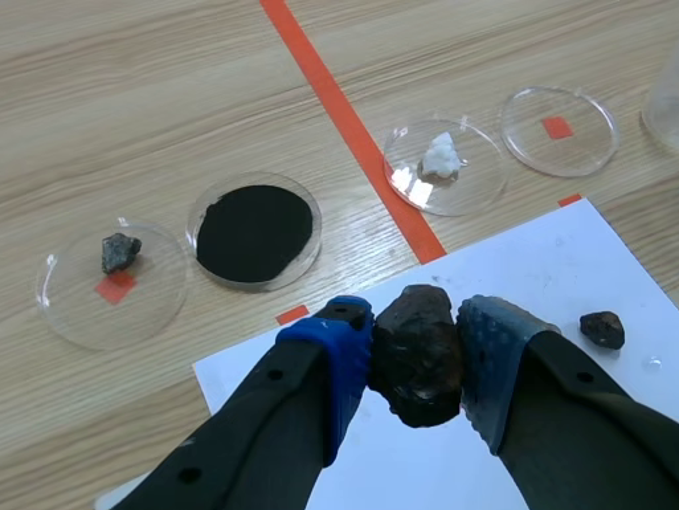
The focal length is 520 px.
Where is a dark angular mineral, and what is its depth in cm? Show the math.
Pixel: (416, 354)
Opposite edges: (373, 352), (461, 359)
Size in pixels = √((461 − 373)² + (359 − 352)²) = 88 px
Real size ≈ 2.2 cm
Depth = focal length × real size / size in pixels = 520 × 2.2 / 88 = 13.0 cm
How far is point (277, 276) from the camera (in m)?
0.338
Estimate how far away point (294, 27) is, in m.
0.444
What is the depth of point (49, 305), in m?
0.324
